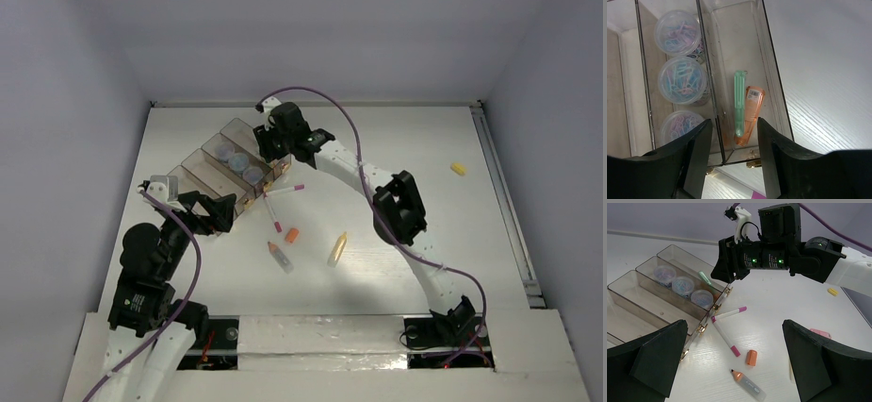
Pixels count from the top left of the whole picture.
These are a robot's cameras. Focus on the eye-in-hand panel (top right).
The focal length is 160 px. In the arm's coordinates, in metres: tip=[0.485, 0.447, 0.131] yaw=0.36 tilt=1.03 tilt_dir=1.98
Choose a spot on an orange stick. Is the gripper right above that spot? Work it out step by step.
Orange stick: pixel (750, 114)
Going straight down, the gripper lands at: (740, 123)
Gap right in the picture: about 0.013 m
Gap up in the picture: about 0.011 m
Picture right, in the arm's axes = (cos(yaw), sin(yaw)) = (cos(0.36), sin(0.36)) = (0.936, 0.352)
Picture up, in the arm's axes = (-sin(yaw), cos(yaw)) = (-0.352, 0.936)
Move = gap right * picture right + gap up * picture up = 0.013 * (0.936, 0.352) + 0.011 * (-0.352, 0.936) = (0.008, 0.015) m
New position = tip + move = (0.485, 0.447) + (0.008, 0.015) = (0.493, 0.462) m
Length of the move = sqrt(0.008^2 + 0.015^2) = 0.017 m
Lined up (within 0.02 m)? 0.017 < 0.02, so yes
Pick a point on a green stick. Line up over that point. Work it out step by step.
Green stick: pixel (738, 103)
Going straight down, the gripper lands at: (740, 123)
Gap right in the picture: about -0.001 m
Gap up in the picture: about 0.023 m
Picture right, in the arm's axes = (cos(yaw), sin(yaw)) = (cos(0.36), sin(0.36)) = (0.936, 0.352)
Picture up, in the arm's axes = (-sin(yaw), cos(yaw)) = (-0.352, 0.936)
Move = gap right * picture right + gap up * picture up = -0.001 * (0.936, 0.352) + 0.023 * (-0.352, 0.936) = (-0.009, 0.021) m
New position = tip + move = (0.485, 0.447) + (-0.009, 0.021) = (0.476, 0.468) m
Length of the move = sqrt((-0.009)^2 + 0.021^2) = 0.023 m
Lined up already (within 0.02 m)? 0.023 >= 0.02, so no
